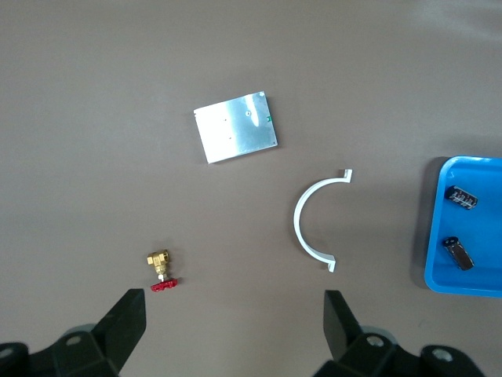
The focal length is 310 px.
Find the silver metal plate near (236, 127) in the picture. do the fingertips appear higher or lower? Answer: lower
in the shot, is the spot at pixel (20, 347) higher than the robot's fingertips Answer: nope
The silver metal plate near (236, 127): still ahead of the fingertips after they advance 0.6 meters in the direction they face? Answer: nope
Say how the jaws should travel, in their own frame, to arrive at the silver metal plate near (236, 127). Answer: 0.021 meters to the left, 0.143 meters up, 0.394 meters forward
